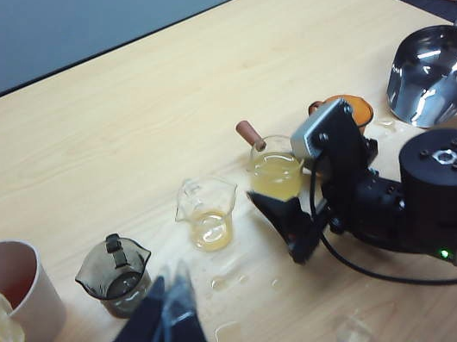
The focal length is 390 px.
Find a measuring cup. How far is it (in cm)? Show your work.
Position in the image: (205, 199)
Edge pixels: (176, 210), (231, 215)
Span in the image = sqrt((231 - 176)**2 + (215 - 210)**2) = 55 px
Real span ~ 6.5 cm
Depth = focal length * real span / span in the image = 390 * 6.5 / 55 = 46.1 cm
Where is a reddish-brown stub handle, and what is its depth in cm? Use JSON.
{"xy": [244, 128], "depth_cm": 48.5}
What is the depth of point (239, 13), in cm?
76.7
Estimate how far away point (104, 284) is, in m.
0.393
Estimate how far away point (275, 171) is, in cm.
46.0
